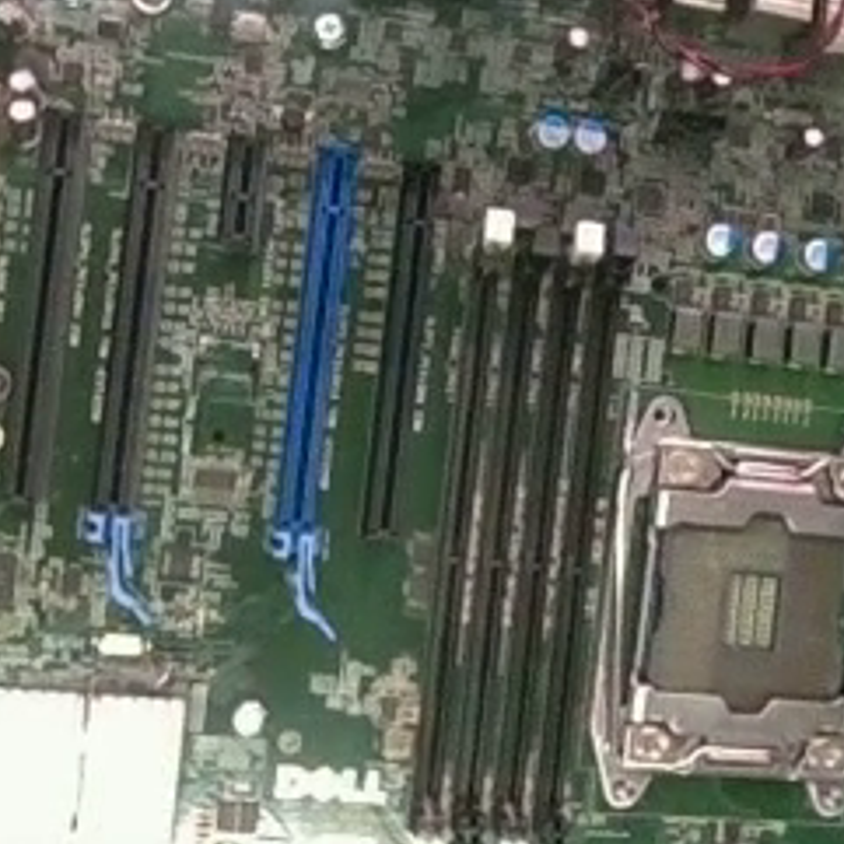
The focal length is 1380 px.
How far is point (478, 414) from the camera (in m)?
0.337
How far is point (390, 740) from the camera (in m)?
0.333
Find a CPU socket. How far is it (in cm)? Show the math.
Location: (744, 663)
Edge pixels: (741, 776), (753, 447)
Size in the image = √((753 - 741)² + (776 - 447)²) = 329 px
Real size ≈ 8.3 cm
Distance = focal length · real size / size in the image = 1380 · 8.3 / 329 = 34.8 cm
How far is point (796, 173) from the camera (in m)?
0.357
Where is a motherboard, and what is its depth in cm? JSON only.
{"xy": [450, 464], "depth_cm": 33.6}
